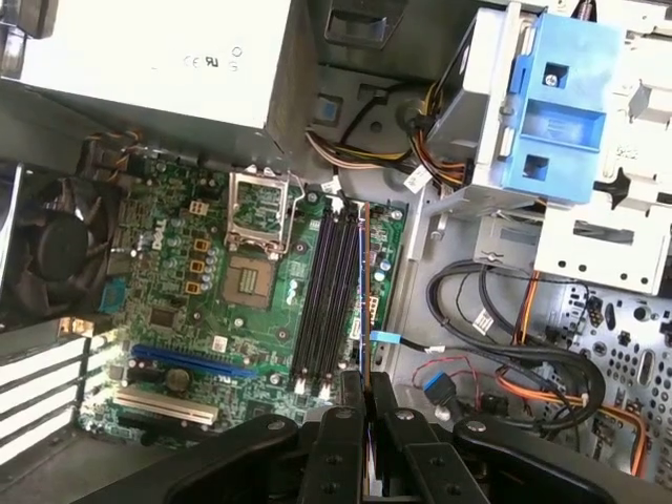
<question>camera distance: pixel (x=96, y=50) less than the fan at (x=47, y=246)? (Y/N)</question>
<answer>Y.</answer>
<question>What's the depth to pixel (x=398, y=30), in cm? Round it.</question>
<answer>27 centimetres.</answer>
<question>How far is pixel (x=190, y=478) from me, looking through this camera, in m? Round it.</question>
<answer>0.08 metres.</answer>
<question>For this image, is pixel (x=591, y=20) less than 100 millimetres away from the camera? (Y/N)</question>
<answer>N.</answer>
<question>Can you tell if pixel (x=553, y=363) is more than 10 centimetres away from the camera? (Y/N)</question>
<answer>Y.</answer>
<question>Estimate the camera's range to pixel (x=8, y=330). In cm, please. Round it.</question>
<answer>23 centimetres.</answer>
